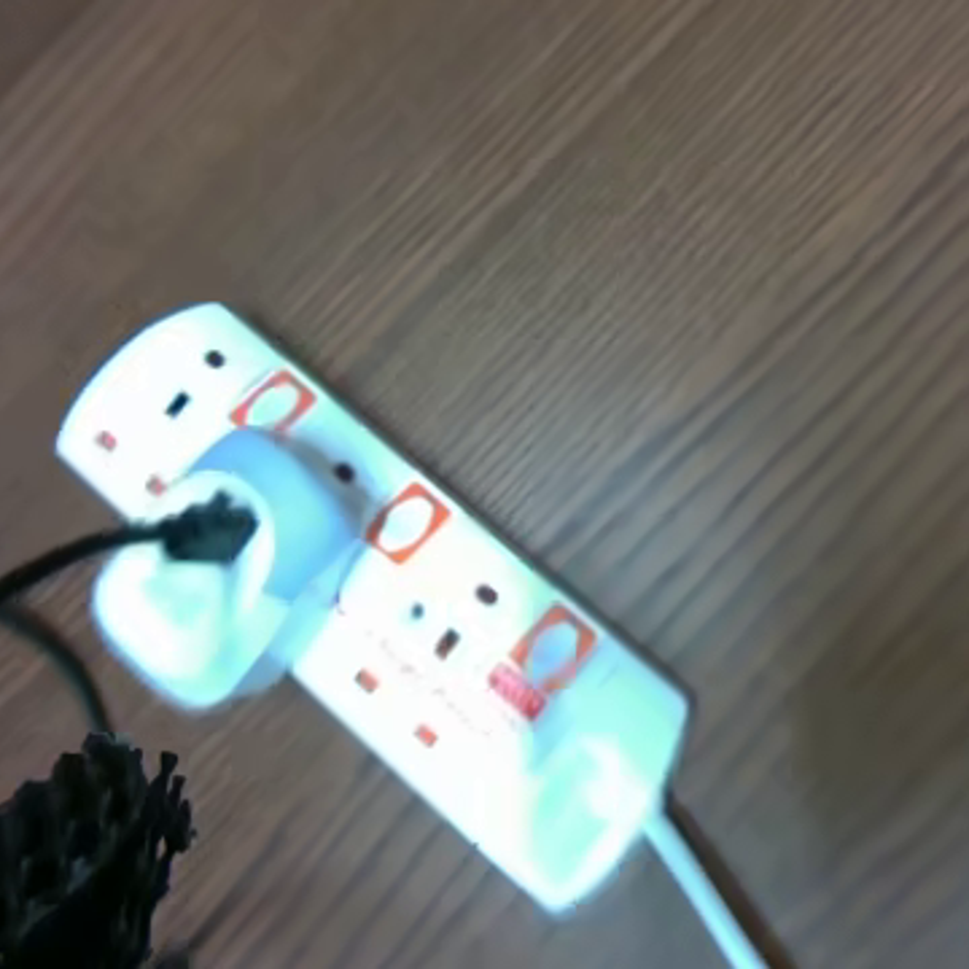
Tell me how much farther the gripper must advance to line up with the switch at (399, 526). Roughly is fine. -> About 15 centimetres.
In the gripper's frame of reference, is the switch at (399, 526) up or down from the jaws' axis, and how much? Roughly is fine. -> The gripper should go 4 centimetres down.
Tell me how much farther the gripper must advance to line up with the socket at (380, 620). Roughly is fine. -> About 13 centimetres.
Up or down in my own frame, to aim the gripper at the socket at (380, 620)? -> It's down.
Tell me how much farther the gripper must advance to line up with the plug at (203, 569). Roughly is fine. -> About 12 centimetres.
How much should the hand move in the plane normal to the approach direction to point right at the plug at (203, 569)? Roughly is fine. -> Go 10 centimetres left and 4 centimetres down.
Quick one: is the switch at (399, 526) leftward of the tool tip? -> Yes
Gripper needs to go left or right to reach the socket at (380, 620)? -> Left!
